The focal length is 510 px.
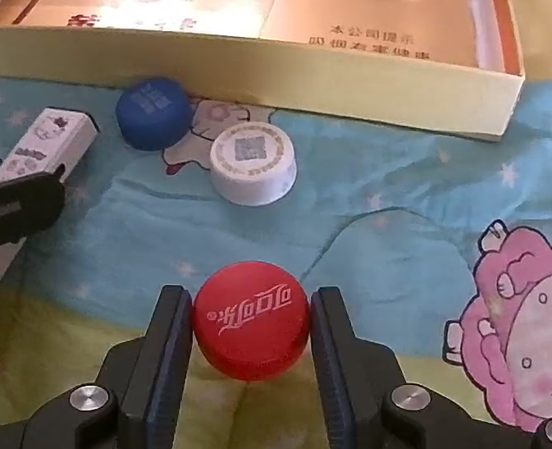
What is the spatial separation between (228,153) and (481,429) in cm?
12.4

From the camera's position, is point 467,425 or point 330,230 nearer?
point 467,425

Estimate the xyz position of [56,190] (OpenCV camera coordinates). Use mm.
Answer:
(-72, -10, 156)

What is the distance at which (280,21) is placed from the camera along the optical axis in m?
0.230

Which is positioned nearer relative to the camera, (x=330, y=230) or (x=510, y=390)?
(x=510, y=390)

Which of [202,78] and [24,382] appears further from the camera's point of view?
[202,78]

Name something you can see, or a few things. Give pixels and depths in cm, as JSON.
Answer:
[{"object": "red bottle cap", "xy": [253, 331], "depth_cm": 12.0}, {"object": "cartoon-print quilt", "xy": [511, 183], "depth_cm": 17.3}]

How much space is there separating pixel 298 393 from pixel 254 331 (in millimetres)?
30

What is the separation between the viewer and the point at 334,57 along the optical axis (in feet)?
0.563

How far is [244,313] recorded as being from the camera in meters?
0.122

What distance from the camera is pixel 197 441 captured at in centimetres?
13.0

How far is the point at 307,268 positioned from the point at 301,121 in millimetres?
64

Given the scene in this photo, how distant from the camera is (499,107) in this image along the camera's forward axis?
0.171m

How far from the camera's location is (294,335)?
12.0cm

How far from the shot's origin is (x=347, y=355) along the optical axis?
97mm

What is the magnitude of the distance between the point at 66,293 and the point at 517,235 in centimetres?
15.3

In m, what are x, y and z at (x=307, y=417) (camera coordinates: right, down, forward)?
(0.009, 0.053, 0.133)

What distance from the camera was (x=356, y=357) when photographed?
96 millimetres
